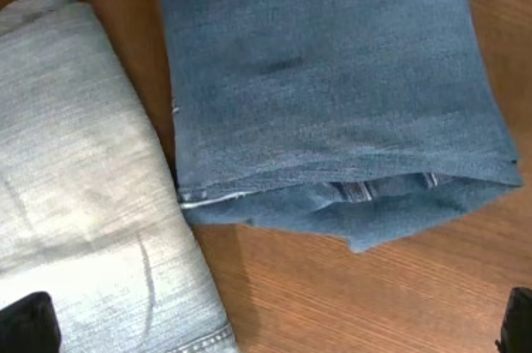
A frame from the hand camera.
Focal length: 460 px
**Question:** To reach the pale grey cloth located at (30, 195), does the blue cloth located at (344, 140) need to go left or right, judging by the image? Return JSON.
**Answer:** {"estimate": "left"}

**Question:** The blue cloth located at (344, 140) won't move. To reach it, does the pale grey cloth located at (30, 195) go up or down in the image? Return JSON.
**Answer:** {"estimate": "up"}

